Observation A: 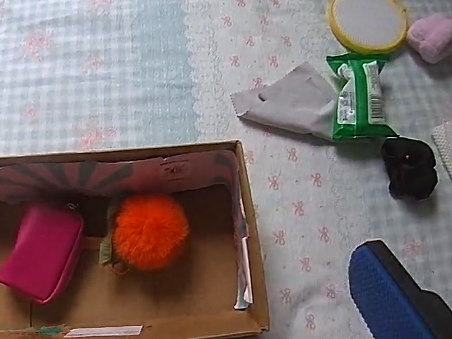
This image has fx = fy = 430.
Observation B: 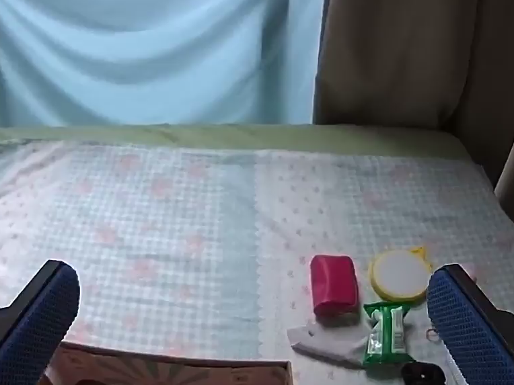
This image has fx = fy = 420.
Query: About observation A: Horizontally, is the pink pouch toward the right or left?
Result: Left.
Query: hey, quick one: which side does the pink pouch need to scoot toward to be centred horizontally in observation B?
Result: Left.
